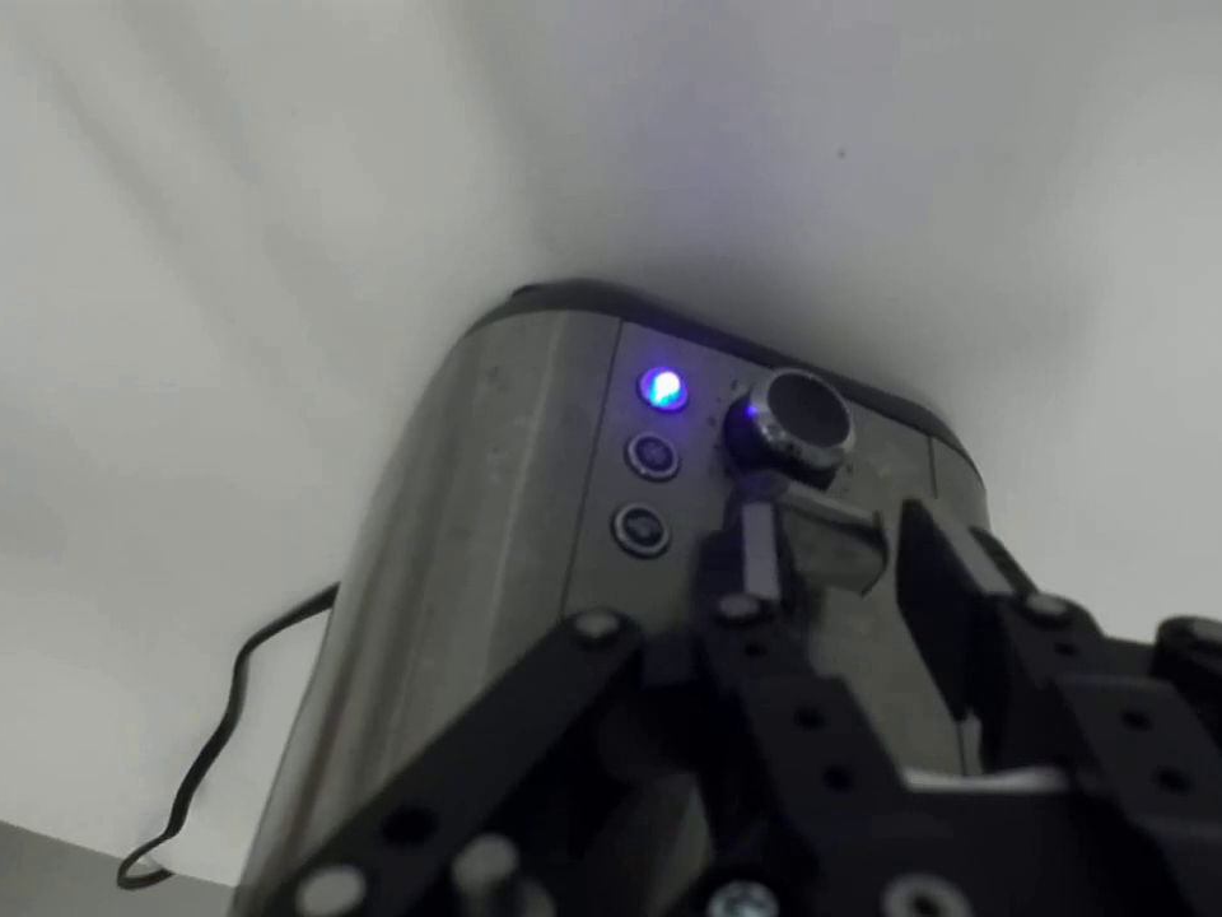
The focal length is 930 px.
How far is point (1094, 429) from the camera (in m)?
0.265
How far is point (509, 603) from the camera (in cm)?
16.3
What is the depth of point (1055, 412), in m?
0.261
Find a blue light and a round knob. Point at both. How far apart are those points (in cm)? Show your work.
Blue light: at (660, 383), depth: about 20.4 cm
Round knob: at (789, 428), depth: about 19.3 cm
Gap across the image: about 2.9 cm
Depth gap = 20.4 - 19.3 = 1.1 cm
Distance = sqrt(gap across the image^2 + depth gap^2) = sqrt(2.9^2 + 1.1^2) = 3.1 cm
